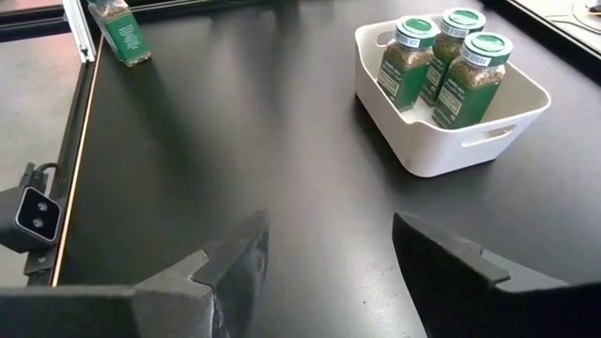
Operator: What's the distance to the surface at 399,35 from the camera position (cm)?
Robot: 32.3
Operator: From the surface at 112,65, how far is the surface at 295,295 (cm)?
Robot: 49.1
Operator: Assess if the surface at 240,68 is at a larger distance from the camera than the surface at 295,295. Reply YES or NO.
Robot: YES
Operator: Of the surface at 387,207 and the surface at 25,38, which sits deeper in the scene?
Robot: surface at 25,38
